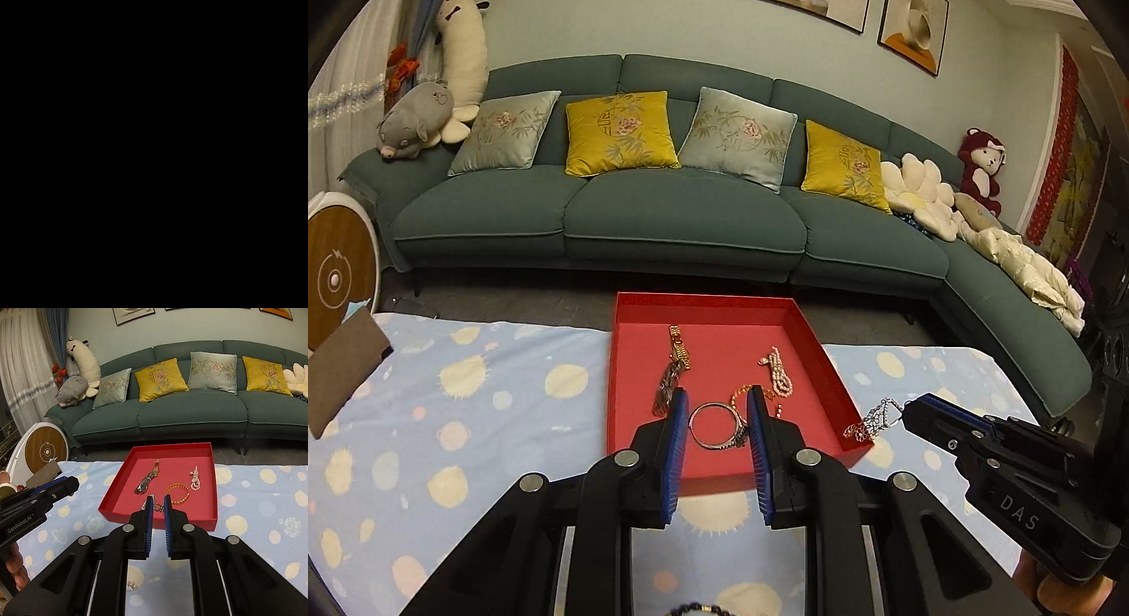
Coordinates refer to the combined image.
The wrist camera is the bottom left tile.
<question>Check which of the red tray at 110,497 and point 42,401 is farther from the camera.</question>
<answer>Point 42,401</answer>
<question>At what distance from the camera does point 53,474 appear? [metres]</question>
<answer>0.526m</answer>
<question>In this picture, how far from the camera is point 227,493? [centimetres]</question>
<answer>29.7cm</answer>
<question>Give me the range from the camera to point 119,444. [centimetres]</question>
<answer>146.7cm</answer>
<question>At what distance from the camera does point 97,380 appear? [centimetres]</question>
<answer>144.6cm</answer>
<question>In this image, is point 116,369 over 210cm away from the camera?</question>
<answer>No</answer>
